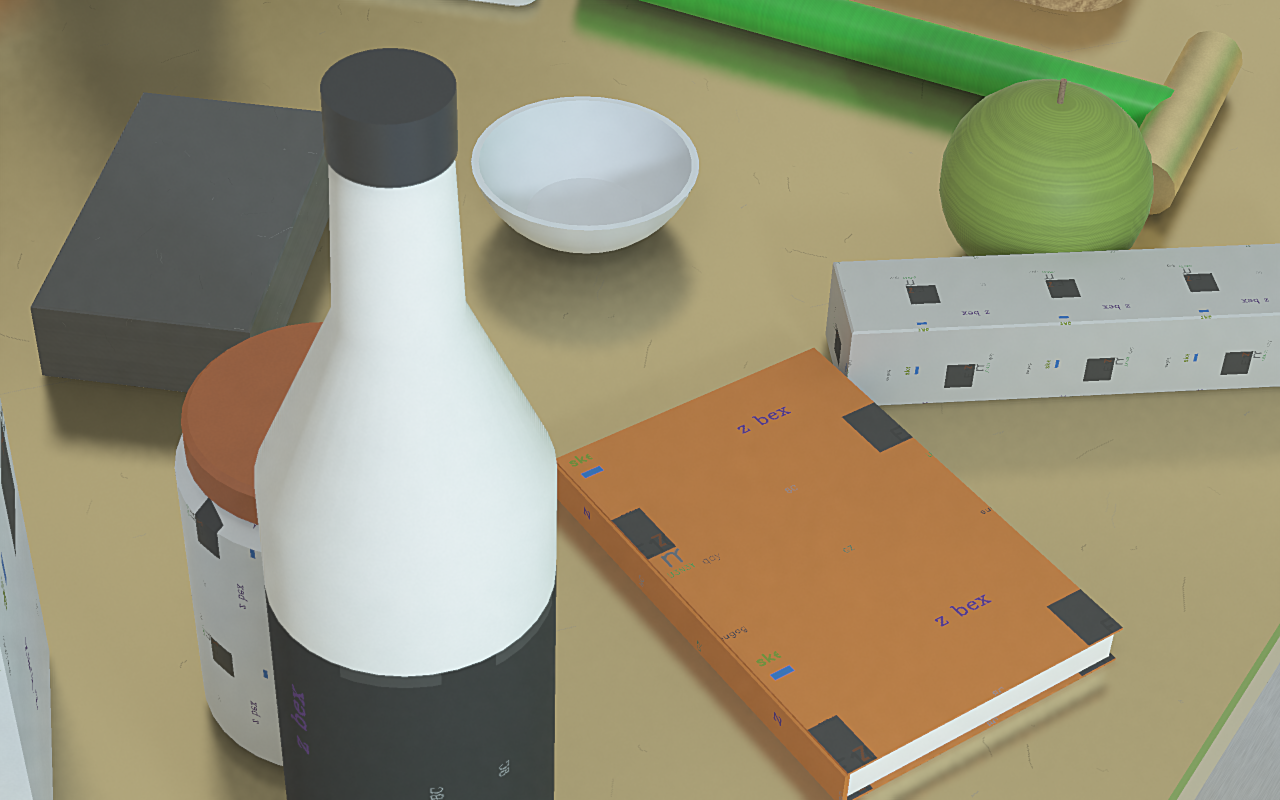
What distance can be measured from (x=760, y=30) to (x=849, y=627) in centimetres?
37.7

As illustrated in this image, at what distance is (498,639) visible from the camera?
606 mm

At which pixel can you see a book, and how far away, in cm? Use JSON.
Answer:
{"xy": [833, 571], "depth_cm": 82.2}

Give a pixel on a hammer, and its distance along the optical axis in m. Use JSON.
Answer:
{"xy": [1002, 64], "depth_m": 1.049}

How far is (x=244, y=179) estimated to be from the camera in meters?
0.949

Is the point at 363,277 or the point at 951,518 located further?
the point at 951,518

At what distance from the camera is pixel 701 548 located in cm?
82.9

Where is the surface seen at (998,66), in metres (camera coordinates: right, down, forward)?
(0.156, -0.145, 1.049)

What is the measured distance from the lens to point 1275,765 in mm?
1888

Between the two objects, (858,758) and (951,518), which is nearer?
(858,758)

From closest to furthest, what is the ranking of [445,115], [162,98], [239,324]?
[445,115] < [239,324] < [162,98]

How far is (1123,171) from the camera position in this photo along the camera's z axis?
3.025 feet

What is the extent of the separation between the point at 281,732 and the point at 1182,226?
501 mm

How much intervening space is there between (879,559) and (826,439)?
6.2 centimetres

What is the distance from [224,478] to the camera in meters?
0.696

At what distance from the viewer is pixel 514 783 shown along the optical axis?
64.9 centimetres

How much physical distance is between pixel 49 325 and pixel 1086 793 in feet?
1.347

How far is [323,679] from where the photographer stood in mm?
611

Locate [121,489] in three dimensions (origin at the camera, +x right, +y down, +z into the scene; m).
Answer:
(-0.186, 0.032, 0.865)
